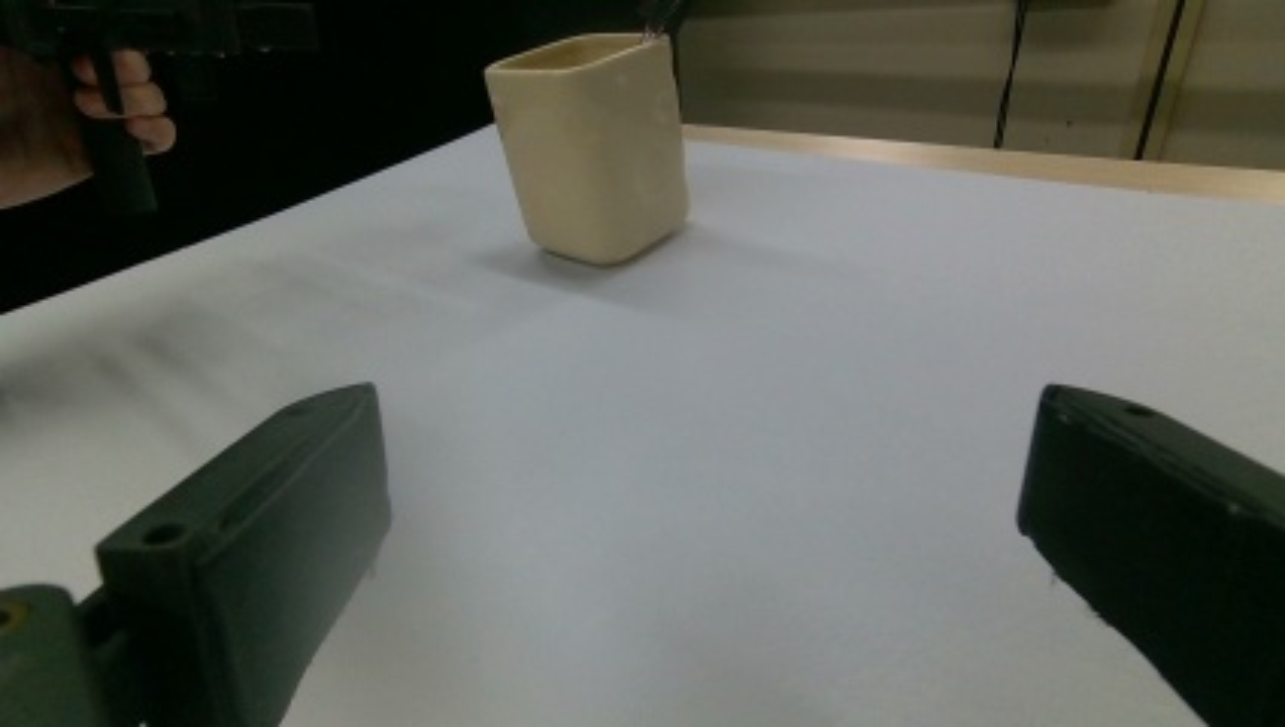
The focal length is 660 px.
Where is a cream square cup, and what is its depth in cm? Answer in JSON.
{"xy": [583, 92], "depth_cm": 31.7}
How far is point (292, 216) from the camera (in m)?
0.561
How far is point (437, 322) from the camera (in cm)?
35.9
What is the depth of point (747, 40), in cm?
154.9
